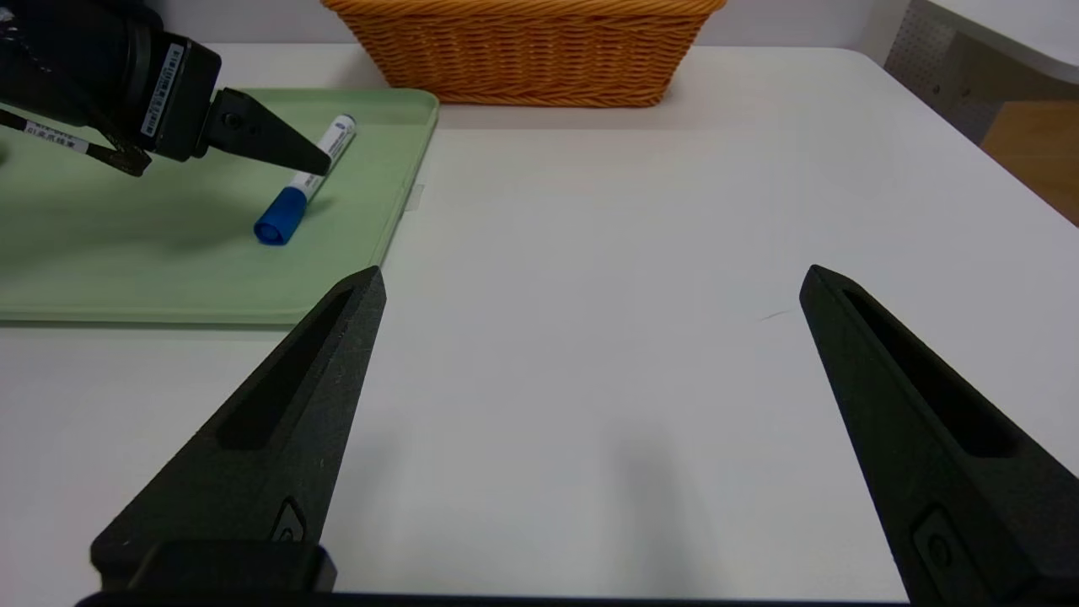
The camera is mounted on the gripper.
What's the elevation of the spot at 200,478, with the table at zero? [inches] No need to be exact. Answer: It's 5 inches up.
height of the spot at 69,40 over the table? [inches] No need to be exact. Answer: Its height is 5 inches.
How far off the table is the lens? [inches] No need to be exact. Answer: The camera is at 7 inches.
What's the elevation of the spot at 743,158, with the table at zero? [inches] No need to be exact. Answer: It's 0 inches up.
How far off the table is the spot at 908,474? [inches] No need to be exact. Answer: Its height is 4 inches.
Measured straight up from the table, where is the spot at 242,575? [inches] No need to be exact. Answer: It's 5 inches up.
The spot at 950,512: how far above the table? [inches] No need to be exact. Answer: Its height is 5 inches.
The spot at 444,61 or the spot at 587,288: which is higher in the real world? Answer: The spot at 444,61 is higher.
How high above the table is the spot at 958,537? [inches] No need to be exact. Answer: It's 5 inches up.
